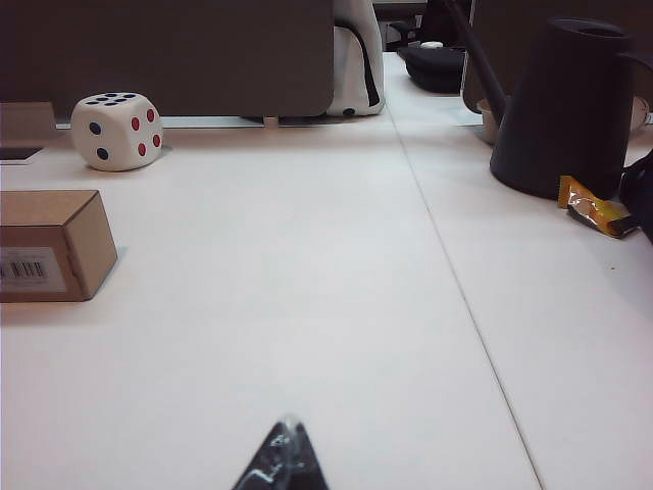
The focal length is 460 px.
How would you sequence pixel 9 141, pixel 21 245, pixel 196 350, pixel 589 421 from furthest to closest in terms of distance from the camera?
pixel 9 141
pixel 21 245
pixel 196 350
pixel 589 421

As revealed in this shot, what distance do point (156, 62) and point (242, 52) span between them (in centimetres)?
12.8

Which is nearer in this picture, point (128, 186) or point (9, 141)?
point (128, 186)

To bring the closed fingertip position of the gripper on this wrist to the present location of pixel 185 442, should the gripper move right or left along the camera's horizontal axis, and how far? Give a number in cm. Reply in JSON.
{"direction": "left", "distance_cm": 7.2}

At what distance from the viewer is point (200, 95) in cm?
71.6

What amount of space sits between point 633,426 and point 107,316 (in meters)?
0.351

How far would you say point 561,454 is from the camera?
0.248m

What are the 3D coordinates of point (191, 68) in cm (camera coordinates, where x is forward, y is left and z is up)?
(69.4, 21.0, 26.0)

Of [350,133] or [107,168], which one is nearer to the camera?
[107,168]

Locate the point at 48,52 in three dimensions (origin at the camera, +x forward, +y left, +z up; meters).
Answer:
(0.679, 0.415, 0.279)

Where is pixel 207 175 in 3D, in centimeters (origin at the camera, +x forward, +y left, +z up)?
(58.1, 15.6, 8.6)

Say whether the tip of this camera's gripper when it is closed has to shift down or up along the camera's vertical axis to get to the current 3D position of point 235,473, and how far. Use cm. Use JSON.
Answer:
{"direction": "down", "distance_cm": 8.1}

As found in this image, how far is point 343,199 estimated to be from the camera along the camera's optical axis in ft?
1.705

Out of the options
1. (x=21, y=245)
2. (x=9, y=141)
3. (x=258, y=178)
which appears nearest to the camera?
(x=21, y=245)

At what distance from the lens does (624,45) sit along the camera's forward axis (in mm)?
442

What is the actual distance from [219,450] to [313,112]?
0.579 meters

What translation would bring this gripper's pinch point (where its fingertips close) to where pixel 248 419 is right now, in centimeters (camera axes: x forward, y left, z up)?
(17.3, 3.9, -6.4)

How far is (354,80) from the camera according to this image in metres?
0.755

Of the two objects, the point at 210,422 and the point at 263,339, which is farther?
the point at 263,339

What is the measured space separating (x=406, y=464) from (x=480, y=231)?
10.62 inches

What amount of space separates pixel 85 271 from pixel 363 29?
0.568 meters

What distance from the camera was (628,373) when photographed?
0.973ft

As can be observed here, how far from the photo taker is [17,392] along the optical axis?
285 mm

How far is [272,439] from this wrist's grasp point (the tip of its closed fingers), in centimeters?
17.6

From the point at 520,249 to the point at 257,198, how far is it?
0.280 m

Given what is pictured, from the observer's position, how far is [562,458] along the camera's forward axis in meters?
0.246

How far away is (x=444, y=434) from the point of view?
0.259m
